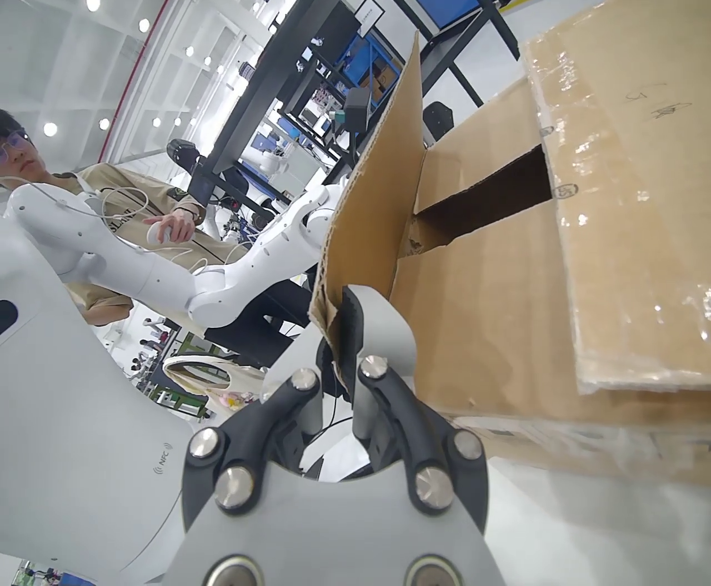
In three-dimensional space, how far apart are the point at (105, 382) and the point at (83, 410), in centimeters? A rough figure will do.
4 centimeters.
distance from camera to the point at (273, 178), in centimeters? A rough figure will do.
148 centimeters.
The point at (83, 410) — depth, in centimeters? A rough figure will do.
29 centimeters.
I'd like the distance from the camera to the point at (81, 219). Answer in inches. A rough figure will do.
15 inches.
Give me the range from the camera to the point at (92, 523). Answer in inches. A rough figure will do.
11 inches.
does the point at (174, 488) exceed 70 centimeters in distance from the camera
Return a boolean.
False
